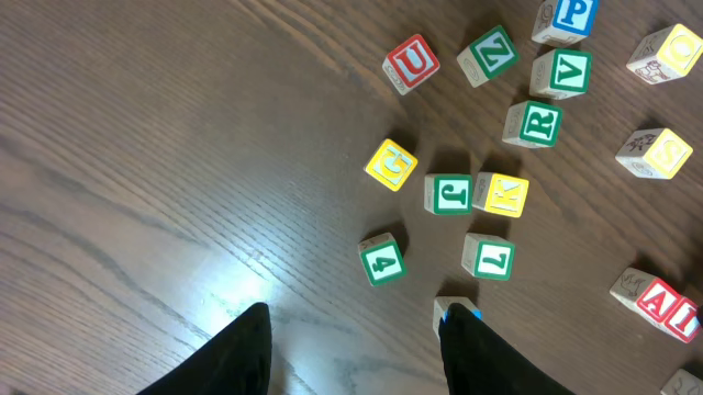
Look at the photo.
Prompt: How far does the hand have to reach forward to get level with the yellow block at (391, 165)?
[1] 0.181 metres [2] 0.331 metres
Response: 1

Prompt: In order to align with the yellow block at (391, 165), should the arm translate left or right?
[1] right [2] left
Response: 1

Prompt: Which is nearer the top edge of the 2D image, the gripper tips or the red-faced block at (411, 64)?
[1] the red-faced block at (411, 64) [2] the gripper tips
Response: 1

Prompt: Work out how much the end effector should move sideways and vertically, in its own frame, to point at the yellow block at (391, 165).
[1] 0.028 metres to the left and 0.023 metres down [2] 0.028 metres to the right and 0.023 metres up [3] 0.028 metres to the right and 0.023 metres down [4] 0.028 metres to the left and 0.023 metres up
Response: 3

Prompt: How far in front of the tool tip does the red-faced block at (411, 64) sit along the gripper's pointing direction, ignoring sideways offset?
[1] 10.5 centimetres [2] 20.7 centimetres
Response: 2

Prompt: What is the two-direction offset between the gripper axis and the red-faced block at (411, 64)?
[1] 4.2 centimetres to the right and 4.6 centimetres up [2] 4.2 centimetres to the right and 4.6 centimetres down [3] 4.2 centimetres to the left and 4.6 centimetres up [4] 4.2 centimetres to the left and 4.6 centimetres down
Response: 1

